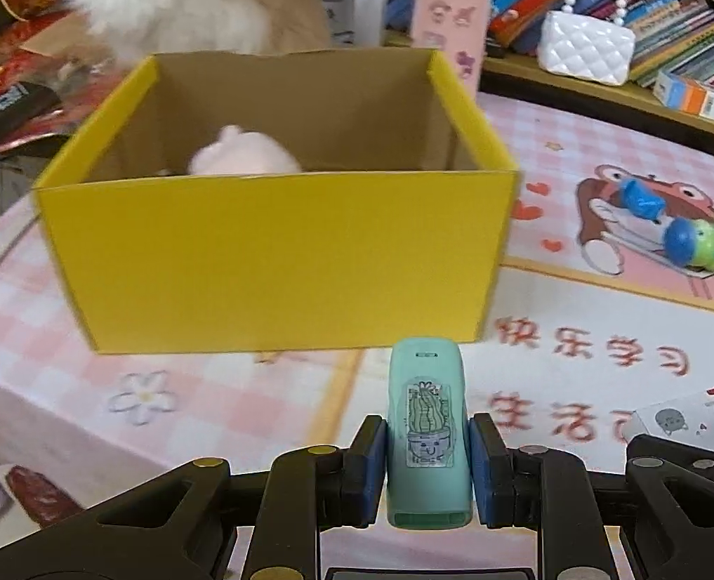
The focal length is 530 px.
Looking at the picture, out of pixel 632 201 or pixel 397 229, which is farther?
pixel 632 201

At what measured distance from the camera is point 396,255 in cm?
26.4

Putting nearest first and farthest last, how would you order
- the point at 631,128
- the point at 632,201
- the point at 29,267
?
1. the point at 29,267
2. the point at 632,201
3. the point at 631,128

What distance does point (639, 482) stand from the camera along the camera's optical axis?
79 mm

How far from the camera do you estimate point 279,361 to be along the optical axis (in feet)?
0.989

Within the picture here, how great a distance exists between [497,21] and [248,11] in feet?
1.208

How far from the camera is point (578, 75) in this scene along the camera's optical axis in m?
0.615

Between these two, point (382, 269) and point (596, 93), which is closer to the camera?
point (382, 269)

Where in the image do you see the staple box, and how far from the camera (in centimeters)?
[686, 420], 17.6 centimeters

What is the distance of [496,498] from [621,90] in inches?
27.31

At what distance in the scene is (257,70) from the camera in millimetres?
396

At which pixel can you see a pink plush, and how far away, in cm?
[244, 153], 30.5 cm

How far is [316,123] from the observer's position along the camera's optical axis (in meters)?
0.431

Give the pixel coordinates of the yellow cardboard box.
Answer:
[276,265]

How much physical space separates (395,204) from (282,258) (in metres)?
0.062

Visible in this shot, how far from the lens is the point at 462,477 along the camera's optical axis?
0.116 metres

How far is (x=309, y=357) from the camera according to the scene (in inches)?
11.97

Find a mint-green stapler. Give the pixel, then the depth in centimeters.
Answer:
[429, 434], 12.5 centimeters

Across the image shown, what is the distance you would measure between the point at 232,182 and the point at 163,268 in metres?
0.064

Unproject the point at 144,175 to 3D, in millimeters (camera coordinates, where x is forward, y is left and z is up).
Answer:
(376, 166, 88)

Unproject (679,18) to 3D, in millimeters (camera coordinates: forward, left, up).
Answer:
(564, -438, 392)
